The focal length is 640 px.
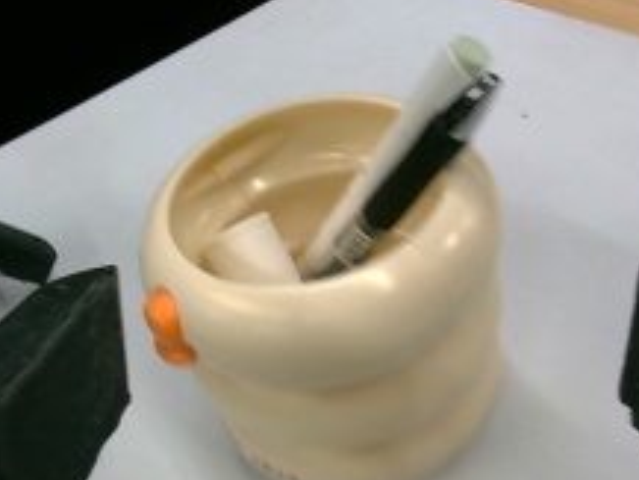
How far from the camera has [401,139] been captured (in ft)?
0.536

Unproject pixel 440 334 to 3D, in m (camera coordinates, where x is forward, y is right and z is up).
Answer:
(0.160, 0.030, -0.024)

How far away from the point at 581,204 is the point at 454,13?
0.200 meters

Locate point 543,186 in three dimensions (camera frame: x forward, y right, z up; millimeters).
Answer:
(294, 103, 24)

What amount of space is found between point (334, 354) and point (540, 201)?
0.177m

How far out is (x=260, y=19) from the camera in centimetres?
48.3

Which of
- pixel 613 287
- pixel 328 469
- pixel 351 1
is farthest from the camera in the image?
pixel 351 1

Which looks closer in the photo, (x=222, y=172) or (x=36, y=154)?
(x=222, y=172)

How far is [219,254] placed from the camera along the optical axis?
19.7 centimetres

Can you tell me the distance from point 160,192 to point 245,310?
0.180ft

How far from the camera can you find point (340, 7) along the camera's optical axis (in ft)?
1.534

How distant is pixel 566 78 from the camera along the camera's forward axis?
350 mm

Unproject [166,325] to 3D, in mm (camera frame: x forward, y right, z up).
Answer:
(159, -38, -21)

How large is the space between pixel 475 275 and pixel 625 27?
326 millimetres

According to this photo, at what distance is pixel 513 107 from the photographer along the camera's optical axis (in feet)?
1.121

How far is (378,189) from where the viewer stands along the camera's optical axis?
171mm

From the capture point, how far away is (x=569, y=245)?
267 mm

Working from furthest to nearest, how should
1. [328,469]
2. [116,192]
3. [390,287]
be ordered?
[116,192] → [328,469] → [390,287]

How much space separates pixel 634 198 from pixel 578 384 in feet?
0.325

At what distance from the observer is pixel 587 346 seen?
0.762ft

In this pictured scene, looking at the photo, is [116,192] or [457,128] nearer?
[457,128]

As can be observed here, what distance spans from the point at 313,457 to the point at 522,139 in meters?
0.203
